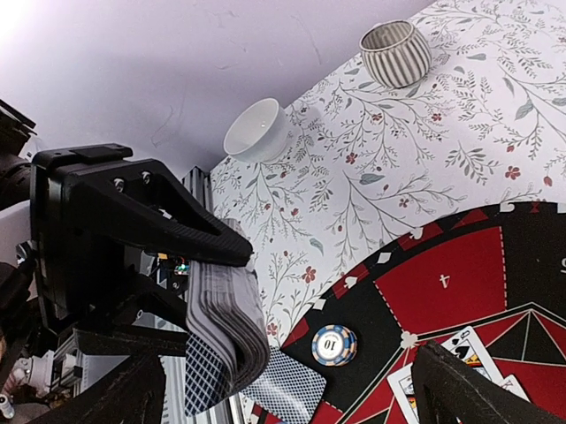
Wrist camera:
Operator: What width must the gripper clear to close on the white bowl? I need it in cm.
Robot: 10.3 cm
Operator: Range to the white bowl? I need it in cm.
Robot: 50.5 cm
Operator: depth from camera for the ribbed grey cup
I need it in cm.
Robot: 33.4 cm
